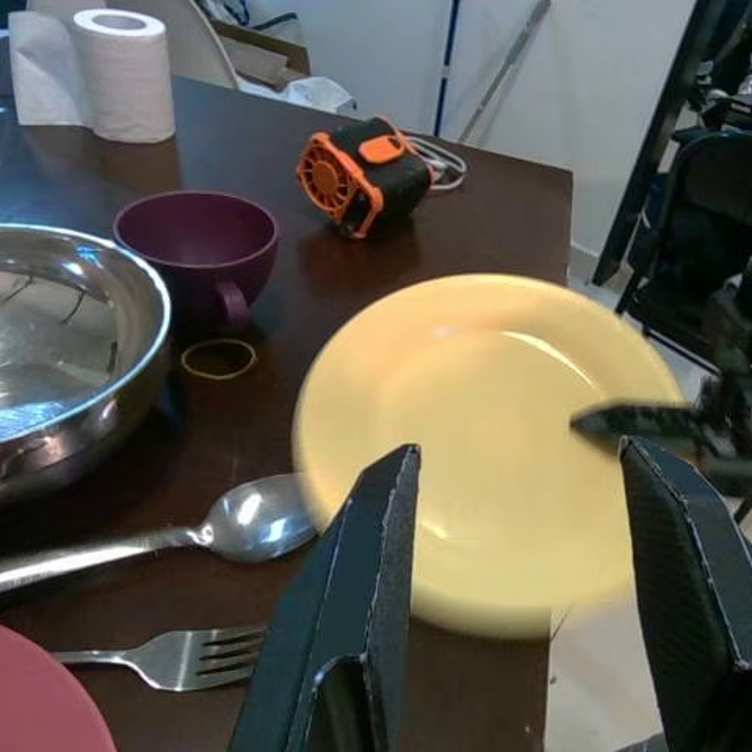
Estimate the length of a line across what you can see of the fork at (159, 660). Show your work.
True size ≈ 2.2 cm
Edge pixels: (158, 636), (162, 689)
Size in the image = sqrt((162 - 158)^2 + (689 - 636)^2) = 53 px
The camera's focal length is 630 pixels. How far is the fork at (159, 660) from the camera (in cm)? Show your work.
Depth = focal length * true size / size in the image = 630 * 2.2 / 53 = 26.2 cm
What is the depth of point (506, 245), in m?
0.625
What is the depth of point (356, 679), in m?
0.066
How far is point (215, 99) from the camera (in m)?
0.767
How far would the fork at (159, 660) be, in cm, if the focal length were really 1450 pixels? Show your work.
Depth = focal length * true size / size in the image = 1450 * 2.2 / 53 = 60.2 cm
